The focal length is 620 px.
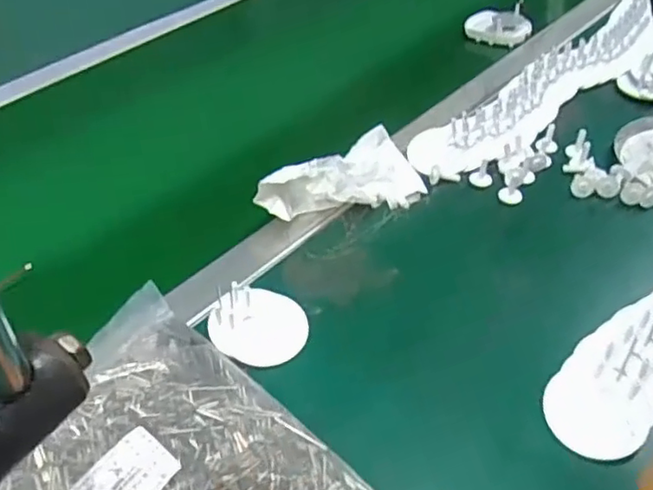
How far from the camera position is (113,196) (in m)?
0.735

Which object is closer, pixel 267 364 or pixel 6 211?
pixel 267 364

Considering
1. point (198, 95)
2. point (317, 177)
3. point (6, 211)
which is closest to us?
point (317, 177)

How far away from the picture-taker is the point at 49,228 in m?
0.694

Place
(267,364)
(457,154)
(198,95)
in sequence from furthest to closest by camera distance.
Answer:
(198,95) → (457,154) → (267,364)

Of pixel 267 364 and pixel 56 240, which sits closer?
pixel 267 364

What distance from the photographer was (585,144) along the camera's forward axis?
0.579 meters

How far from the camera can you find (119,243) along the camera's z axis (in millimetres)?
733

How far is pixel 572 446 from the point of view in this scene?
15.49 inches

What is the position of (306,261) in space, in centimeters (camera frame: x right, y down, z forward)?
(-1.7, 1.4, 51.0)

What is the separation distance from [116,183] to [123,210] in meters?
0.033

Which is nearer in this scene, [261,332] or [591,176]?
[261,332]

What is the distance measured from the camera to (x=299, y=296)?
0.487 meters

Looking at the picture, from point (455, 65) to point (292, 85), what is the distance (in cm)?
20.2

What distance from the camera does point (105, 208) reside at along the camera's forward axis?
72.9cm

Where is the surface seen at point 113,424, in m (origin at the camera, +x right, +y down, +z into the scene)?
(-0.134, 0.113, 0.390)

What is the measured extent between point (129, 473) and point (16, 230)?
16.31 inches

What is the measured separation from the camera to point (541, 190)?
22.00 inches

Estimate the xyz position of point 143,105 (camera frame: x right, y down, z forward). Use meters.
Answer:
(-0.220, -0.168, 0.745)

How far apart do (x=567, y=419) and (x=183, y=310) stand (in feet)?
0.943

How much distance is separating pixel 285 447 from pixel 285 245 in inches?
7.61

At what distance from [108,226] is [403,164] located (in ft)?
1.194

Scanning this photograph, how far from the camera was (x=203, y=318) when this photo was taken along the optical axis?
1.553ft
